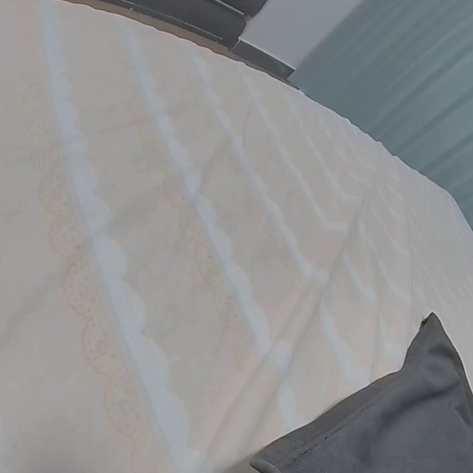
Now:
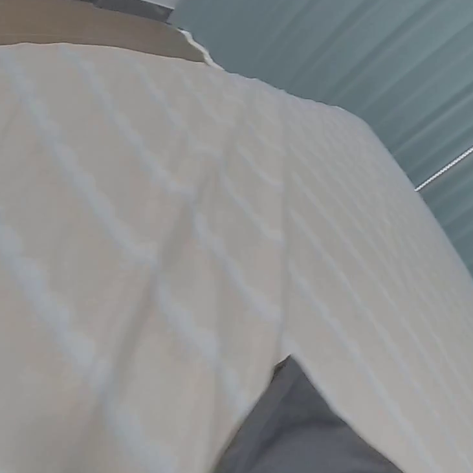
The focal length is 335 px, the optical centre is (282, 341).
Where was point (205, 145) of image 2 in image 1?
[359, 180]
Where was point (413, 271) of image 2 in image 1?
out of view
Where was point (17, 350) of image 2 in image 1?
[270, 246]
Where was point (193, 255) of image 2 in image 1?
[361, 244]
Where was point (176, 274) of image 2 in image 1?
[353, 250]
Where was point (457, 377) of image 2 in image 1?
out of view
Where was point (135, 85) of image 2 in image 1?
[315, 123]
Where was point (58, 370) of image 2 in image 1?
[294, 269]
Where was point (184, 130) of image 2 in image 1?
[347, 165]
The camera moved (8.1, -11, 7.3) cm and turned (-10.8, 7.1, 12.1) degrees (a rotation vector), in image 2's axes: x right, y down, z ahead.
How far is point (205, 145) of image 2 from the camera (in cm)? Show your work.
In image 1: (359, 180)
Lens distortion: too large to triangulate
Estimated depth ≈ 32.0 cm
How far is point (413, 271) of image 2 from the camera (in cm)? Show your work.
In image 1: out of view, so can't triangulate
Estimated depth ≈ 60.0 cm
